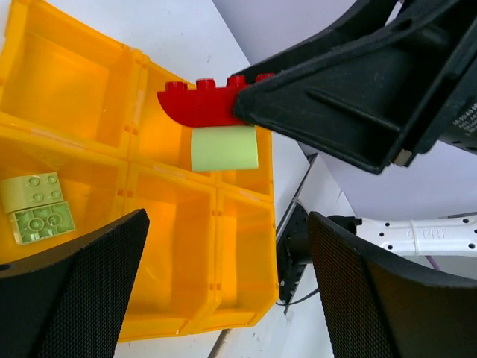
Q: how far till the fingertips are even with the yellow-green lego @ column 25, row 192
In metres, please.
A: Approximately 0.08 meters
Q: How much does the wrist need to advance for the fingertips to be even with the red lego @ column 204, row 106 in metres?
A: Approximately 0.04 meters
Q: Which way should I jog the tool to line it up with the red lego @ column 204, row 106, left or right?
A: Left
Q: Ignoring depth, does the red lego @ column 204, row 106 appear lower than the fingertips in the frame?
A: No
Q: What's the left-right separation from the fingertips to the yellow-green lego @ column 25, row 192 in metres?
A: 0.20 meters left
